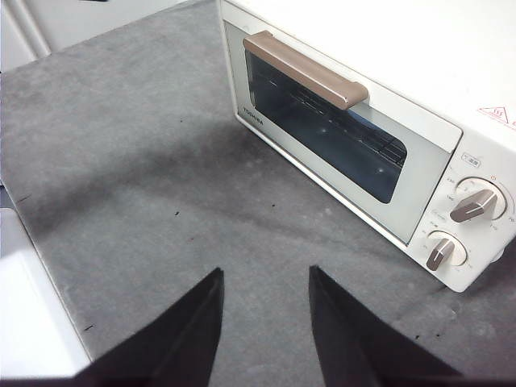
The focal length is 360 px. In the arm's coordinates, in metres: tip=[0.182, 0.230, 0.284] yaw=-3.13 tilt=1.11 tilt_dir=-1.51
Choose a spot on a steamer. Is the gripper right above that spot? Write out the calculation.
Steamer: at (388, 65)
Spot straight below the gripper: below the image
Offset right in the image ≈ 0.093 m
Offset up in the image ≈ 0.209 m
Image right, in the arm's axes = (cos(yaw), sin(yaw)) = (cos(-3.13), sin(-3.13)) = (-1.000, -0.012)
Image up, in the arm's axes = (-sin(yaw), cos(yaw)) = (0.012, -1.000)
Move = offset right * image right + offset up * image up = 0.093 * (-1.000, -0.012) + 0.209 * (0.012, -1.000) = (-0.090, -0.210) m
Goal = tip + move = (0.182, 0.230) + (-0.090, -0.210) = (0.092, 0.020) m
Length of the move = sqrt((-0.090)^2 + (-0.210)^2) = 0.228 m
Lined up (within 0.02 m)? 0.228 >= 0.02, so no
